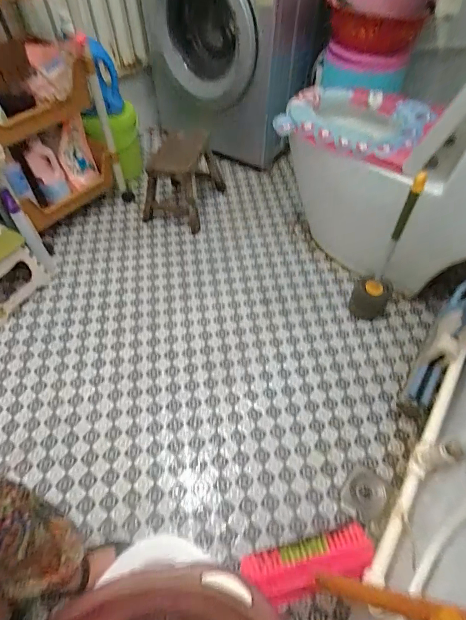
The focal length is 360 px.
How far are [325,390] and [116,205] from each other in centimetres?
110.0

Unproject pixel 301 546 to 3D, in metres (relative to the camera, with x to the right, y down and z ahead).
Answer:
(0.123, 0.429, 0.644)

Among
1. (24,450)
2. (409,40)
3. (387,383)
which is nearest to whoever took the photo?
(24,450)

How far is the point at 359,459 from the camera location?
2.963 feet

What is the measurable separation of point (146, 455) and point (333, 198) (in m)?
0.977

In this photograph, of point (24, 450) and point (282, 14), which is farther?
point (282, 14)

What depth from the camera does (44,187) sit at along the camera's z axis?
1.244 metres

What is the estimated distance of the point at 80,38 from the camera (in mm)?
1073

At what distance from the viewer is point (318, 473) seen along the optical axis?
0.880m

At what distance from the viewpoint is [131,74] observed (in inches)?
64.79

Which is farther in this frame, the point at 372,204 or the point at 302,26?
the point at 302,26

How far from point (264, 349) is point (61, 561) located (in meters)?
0.544

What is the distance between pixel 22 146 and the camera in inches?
45.63

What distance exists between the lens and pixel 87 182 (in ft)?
4.276

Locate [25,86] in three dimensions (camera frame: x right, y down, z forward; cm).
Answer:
(-65.0, -70.1, 111.2)

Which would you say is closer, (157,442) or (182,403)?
(182,403)

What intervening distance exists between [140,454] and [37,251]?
0.776 m

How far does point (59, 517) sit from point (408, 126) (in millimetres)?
1315

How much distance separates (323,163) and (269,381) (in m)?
0.695

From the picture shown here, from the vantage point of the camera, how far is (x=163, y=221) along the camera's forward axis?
4.628ft

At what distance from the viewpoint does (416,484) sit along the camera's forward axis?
695 millimetres

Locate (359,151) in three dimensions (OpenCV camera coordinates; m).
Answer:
(0.346, -0.435, 0.976)

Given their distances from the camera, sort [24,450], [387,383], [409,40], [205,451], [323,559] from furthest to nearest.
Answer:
[409,40] > [387,383] > [205,451] > [323,559] > [24,450]
